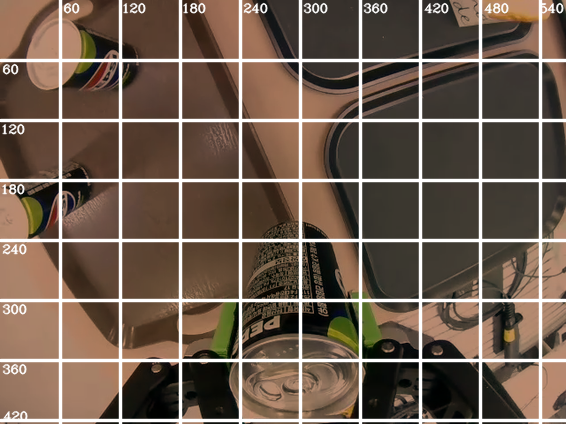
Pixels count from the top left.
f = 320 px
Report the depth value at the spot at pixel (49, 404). It's roughly 46.5 cm from the lens.
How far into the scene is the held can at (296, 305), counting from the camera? 11.3 cm or so.
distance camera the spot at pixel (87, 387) 43.1 cm.
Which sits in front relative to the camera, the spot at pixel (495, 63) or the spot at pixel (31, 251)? Looks like the spot at pixel (495, 63).
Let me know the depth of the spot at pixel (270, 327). It's about 10.5 cm away.
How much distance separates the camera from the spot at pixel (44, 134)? 28.3 cm, roughly.
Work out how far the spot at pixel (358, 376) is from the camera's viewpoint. Around 10.0 cm.
